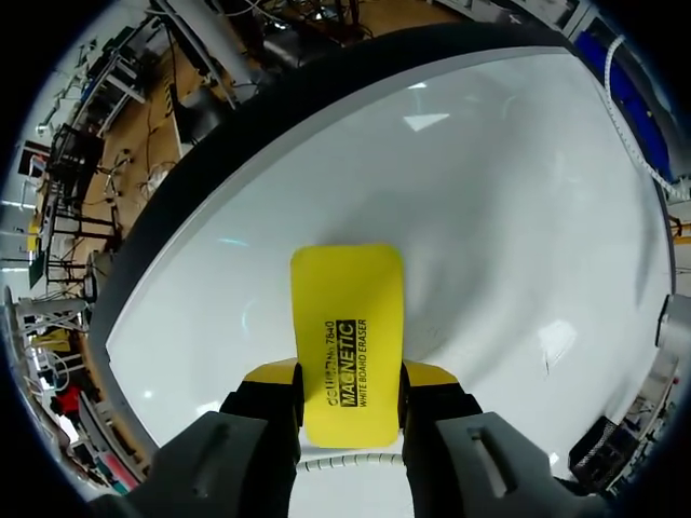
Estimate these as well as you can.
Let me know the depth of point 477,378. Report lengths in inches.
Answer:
That's 4.6 in.
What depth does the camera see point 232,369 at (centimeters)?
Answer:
It's roughly 13.3 cm from the lens.
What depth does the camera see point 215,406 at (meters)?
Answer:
Somewhere near 0.135 m.
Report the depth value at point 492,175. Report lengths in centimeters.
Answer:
Maybe 11.6 cm.
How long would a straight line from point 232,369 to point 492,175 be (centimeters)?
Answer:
I get 21.8 cm.
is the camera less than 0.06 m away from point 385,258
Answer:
No
